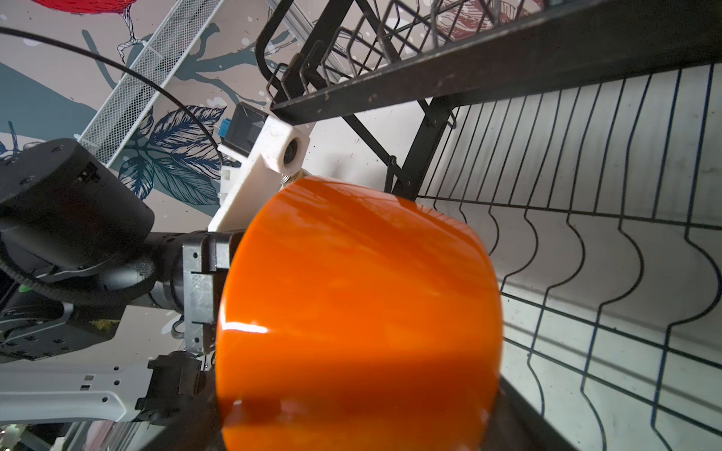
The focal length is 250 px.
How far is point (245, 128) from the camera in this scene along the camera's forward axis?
17.3cm

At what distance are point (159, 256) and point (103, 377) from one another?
1.022ft

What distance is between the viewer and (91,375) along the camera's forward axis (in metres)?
0.338

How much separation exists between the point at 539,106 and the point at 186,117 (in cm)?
70.8

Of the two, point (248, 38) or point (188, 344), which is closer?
point (188, 344)

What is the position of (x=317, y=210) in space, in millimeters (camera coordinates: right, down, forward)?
(-12, -3, 74)

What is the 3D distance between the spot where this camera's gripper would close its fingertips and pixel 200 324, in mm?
103

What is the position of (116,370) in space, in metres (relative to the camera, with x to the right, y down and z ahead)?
(-0.342, 0.196, 0.357)

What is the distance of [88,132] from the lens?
0.468 meters

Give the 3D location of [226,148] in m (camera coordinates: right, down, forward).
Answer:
(-0.091, -0.047, 0.174)

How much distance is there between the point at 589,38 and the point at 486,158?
272 mm

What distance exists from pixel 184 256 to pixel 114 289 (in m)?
0.082

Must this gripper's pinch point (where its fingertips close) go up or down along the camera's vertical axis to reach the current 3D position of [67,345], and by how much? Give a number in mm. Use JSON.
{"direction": "down", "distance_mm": 34}

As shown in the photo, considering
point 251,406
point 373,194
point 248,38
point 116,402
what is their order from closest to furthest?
1. point 251,406
2. point 373,194
3. point 116,402
4. point 248,38

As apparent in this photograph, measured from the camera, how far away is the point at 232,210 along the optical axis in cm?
17.2

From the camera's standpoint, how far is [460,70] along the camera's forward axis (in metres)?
0.094

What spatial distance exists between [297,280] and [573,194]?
0.282 metres

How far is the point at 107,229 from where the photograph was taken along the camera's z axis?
0.156 metres

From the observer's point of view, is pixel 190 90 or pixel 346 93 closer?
pixel 346 93

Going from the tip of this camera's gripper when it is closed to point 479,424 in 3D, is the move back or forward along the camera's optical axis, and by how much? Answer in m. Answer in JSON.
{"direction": "back", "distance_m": 0.029}

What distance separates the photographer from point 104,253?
158mm

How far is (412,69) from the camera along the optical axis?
103 millimetres

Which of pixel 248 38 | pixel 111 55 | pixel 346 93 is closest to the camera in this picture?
pixel 346 93

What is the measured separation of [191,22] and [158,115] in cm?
20.1

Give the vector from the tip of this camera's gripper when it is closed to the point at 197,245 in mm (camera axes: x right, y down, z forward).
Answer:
(-90, -38, 49)

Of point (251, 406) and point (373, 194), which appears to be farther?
point (373, 194)

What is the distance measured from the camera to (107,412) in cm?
33.2
